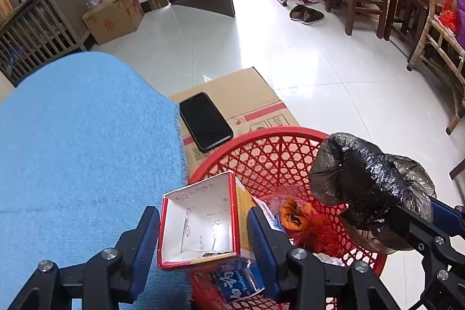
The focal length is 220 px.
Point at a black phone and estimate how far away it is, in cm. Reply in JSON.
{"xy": [205, 121], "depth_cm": 44.4}
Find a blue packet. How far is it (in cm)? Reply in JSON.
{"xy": [237, 283], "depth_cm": 20.1}
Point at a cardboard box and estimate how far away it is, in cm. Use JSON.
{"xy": [255, 95], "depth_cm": 46.0}
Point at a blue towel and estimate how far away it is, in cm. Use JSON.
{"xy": [68, 167], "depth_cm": 24.9}
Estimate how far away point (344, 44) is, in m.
1.066
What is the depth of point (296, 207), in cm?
25.9
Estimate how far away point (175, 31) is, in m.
1.576
